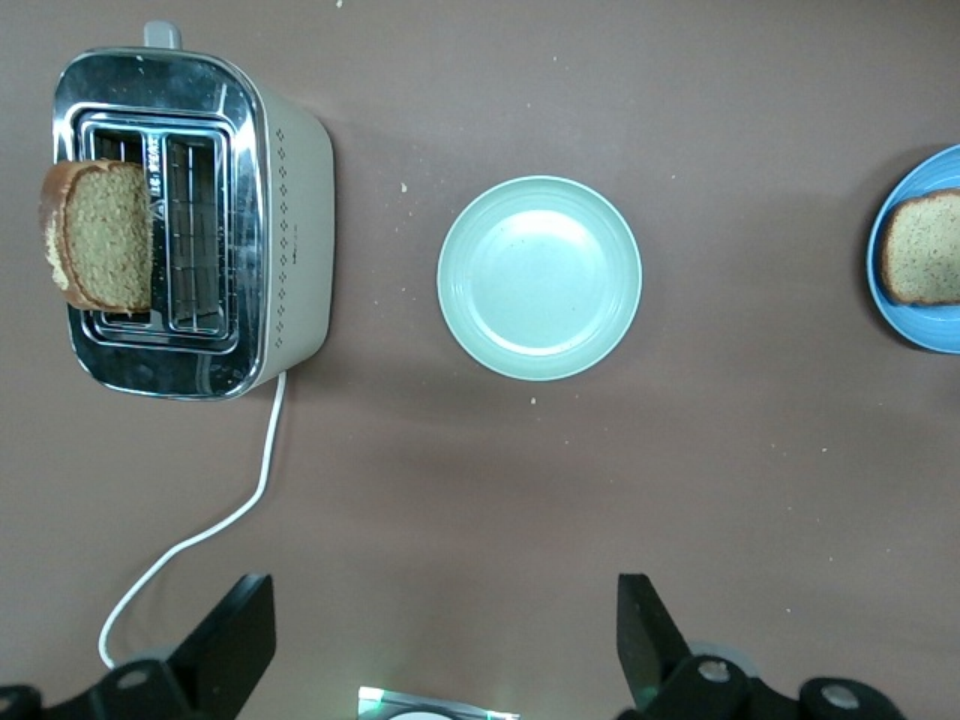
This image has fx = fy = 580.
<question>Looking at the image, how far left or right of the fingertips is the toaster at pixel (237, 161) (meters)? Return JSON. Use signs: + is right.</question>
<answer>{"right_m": -0.163}</answer>
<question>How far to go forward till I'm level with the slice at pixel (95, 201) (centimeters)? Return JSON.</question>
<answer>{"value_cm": 24.2}</answer>
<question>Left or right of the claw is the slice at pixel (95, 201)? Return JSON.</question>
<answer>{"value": "left"}</answer>
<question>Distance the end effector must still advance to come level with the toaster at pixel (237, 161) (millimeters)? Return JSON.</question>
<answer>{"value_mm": 257}</answer>
